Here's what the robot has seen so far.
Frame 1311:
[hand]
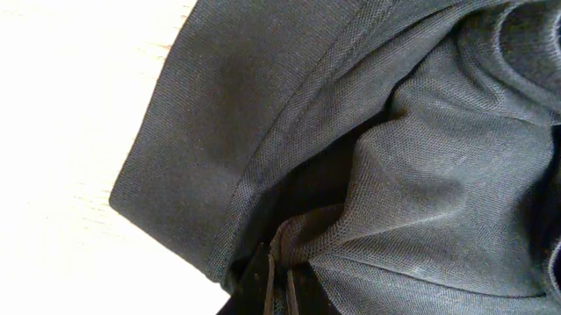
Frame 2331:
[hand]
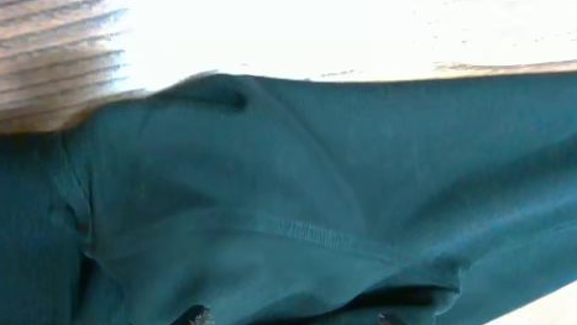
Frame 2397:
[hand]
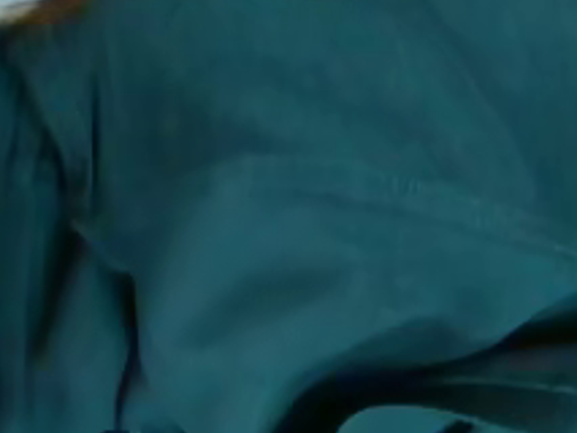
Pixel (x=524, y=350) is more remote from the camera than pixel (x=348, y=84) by 0.035 metres.
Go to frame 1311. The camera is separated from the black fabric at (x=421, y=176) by 0.111 metres.
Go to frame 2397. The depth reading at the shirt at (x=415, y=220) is 0.232 metres.
